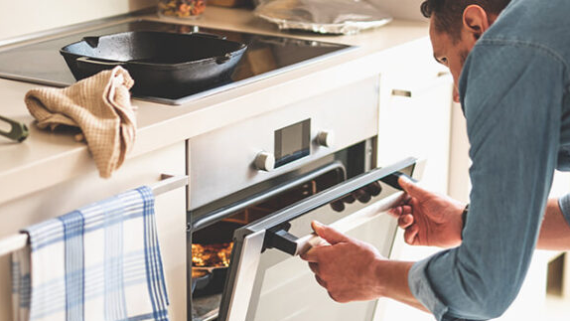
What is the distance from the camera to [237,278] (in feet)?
5.34

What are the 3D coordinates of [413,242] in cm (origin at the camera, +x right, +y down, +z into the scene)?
(23, 15, 187)

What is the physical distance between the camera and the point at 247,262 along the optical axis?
63.9 inches

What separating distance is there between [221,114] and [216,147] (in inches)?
2.3

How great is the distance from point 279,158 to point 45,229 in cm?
56

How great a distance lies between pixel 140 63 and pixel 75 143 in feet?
0.86

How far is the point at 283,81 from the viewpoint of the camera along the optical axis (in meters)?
1.75

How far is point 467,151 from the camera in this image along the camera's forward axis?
92.2 inches

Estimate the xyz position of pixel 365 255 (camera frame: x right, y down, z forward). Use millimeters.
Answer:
(121, 142, 1560)

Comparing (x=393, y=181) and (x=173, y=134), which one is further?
(x=393, y=181)

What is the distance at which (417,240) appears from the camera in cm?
187

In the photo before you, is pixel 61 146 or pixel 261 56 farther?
pixel 261 56

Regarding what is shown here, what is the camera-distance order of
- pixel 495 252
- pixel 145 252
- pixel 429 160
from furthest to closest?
pixel 429 160
pixel 145 252
pixel 495 252

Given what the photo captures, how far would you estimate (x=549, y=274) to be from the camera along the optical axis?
3.51 meters

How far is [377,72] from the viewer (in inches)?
79.1

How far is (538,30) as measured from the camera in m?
1.25

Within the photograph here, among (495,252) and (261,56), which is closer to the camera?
(495,252)

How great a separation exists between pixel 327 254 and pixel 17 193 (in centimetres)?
51

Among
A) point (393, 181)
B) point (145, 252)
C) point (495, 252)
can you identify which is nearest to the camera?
point (495, 252)

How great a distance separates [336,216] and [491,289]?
0.56m

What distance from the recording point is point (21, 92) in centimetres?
167

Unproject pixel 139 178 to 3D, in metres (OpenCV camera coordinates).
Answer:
(-0.21, 0.03, 1.51)

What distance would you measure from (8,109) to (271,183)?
0.49 metres
